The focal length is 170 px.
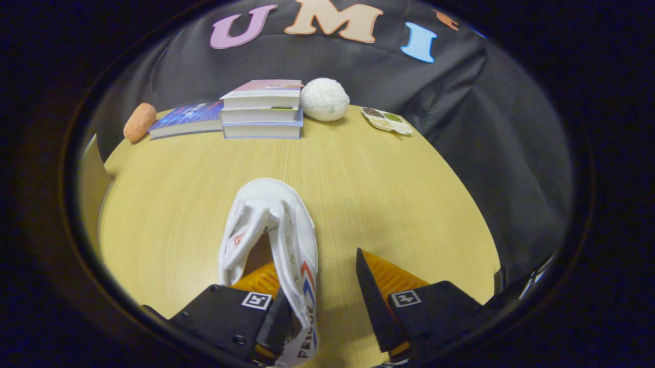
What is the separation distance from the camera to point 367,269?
11.0cm

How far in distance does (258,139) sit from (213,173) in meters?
0.128

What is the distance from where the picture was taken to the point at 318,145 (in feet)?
1.065

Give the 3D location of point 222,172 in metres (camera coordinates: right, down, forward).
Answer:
(-0.175, -0.033, 0.231)

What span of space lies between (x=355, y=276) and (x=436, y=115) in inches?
34.78

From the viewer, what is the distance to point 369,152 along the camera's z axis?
13.54 inches

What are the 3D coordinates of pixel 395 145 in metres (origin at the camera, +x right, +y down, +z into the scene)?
(0.165, -0.130, 0.394)

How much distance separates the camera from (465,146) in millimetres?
635

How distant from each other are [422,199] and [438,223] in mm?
62

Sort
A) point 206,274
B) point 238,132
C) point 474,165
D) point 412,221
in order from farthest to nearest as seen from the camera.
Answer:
point 474,165, point 238,132, point 412,221, point 206,274

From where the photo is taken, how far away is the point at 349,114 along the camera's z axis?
1.595 ft

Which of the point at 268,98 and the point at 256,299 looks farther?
the point at 268,98

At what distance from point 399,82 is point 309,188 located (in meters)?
0.687

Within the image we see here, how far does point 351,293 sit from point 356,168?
0.227m

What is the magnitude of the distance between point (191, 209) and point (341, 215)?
0.212m

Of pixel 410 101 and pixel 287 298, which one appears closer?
pixel 287 298

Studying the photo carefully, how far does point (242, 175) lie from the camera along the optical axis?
23.5cm

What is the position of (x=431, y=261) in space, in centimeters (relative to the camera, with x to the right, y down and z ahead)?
(14.7, 12.0, 19.4)

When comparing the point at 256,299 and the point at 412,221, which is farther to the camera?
the point at 412,221

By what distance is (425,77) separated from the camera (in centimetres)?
49.3

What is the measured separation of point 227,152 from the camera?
26.6 centimetres

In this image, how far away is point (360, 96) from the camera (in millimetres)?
597

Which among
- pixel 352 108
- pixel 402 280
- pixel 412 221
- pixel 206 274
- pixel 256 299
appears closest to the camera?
pixel 256 299
